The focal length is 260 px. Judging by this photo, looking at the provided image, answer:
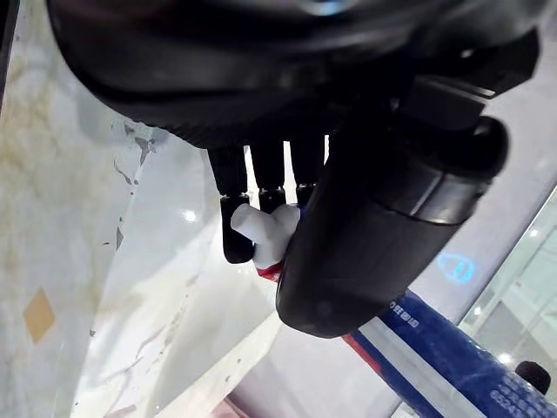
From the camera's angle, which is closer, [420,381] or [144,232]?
[420,381]

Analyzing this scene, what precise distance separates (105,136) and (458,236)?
0.563 m

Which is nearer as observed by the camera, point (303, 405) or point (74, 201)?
point (74, 201)

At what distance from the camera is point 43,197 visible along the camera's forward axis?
5.66 inches

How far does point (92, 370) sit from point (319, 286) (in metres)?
0.245

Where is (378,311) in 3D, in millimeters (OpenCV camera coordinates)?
(25, 27, 78)

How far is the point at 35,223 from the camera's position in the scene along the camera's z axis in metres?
0.147

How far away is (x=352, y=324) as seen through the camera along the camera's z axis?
84 millimetres

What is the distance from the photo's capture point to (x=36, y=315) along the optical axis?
15.7cm

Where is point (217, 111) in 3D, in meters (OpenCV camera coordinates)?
(-0.019, -0.027, 0.065)

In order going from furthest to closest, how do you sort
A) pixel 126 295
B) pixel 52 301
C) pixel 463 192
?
pixel 126 295
pixel 52 301
pixel 463 192

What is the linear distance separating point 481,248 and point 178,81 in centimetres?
58.3

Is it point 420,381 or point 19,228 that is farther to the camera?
point 19,228

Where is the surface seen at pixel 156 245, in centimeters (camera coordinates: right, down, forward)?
(-10.3, 1.9, 20.2)

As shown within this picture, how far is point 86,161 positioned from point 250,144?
0.105 meters

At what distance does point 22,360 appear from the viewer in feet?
0.526

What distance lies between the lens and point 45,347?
0.557 ft

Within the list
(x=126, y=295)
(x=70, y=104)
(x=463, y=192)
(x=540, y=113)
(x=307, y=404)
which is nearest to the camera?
(x=463, y=192)

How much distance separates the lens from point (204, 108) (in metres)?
0.064

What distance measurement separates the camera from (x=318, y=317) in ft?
0.272

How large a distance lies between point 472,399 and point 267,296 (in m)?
0.517

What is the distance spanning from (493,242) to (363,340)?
1.701 feet

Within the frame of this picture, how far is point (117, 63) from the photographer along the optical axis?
52 mm
